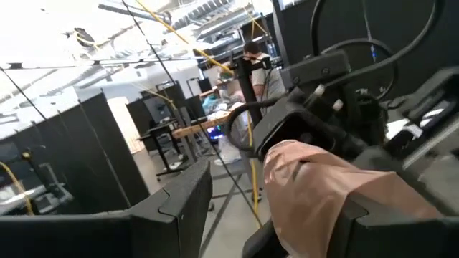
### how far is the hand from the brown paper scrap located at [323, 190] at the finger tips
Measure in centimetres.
3.9

